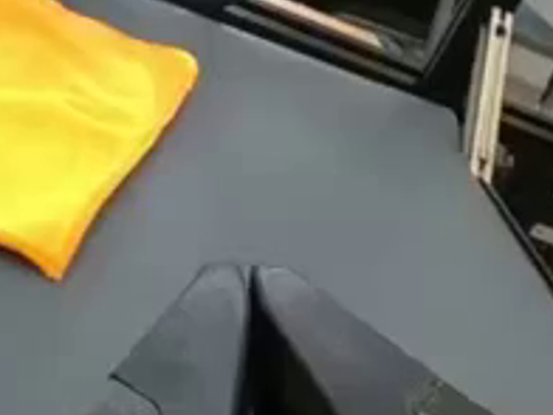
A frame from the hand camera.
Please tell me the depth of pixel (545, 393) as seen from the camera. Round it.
49 cm
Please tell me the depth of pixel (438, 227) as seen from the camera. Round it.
62 cm
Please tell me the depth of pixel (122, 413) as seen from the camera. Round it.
7 cm
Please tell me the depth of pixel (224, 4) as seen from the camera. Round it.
77 cm
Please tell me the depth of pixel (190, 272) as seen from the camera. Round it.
43 cm
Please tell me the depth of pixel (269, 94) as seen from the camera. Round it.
68 cm
